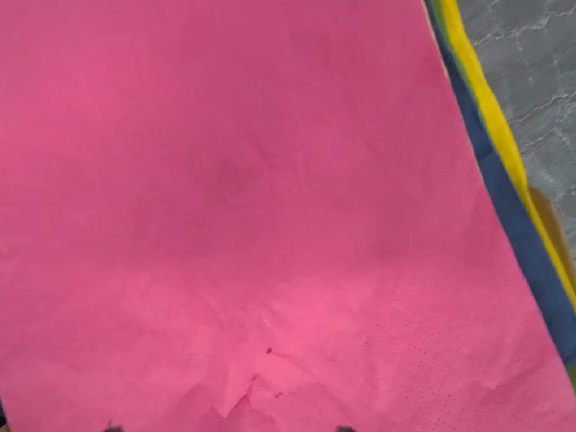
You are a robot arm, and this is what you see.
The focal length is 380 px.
Comparing the spot at pixel (501, 73) with the spot at pixel (451, 253), the nearer to the camera is the spot at pixel (451, 253).
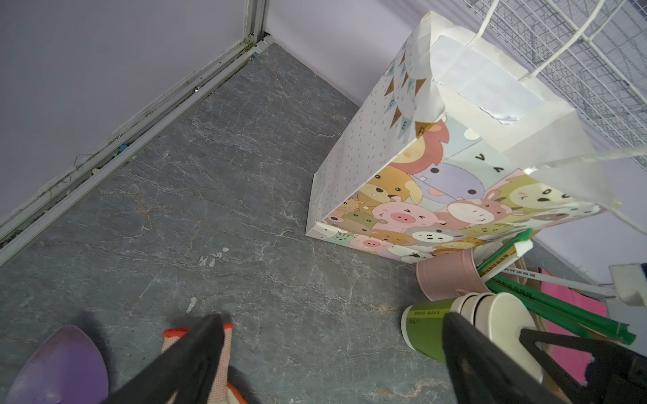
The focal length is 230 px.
Comparing the spot at pixel (460, 111) with the spot at pixel (381, 287), the nearer to the camera is the spot at pixel (460, 111).
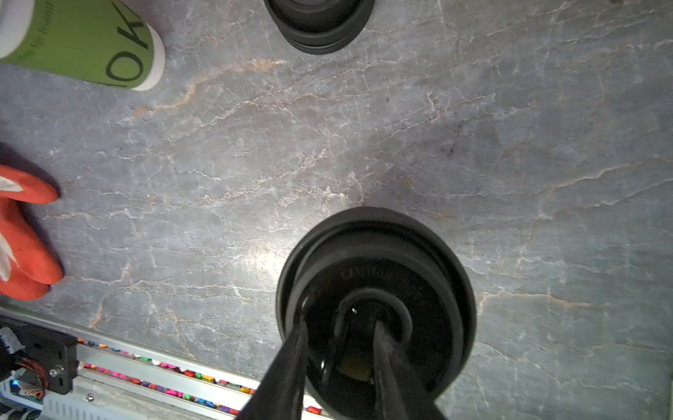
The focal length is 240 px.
Comparing the spot at pixel (330, 21) with the spot at pixel (526, 358), the nearer to the camera is the spot at pixel (330, 21).
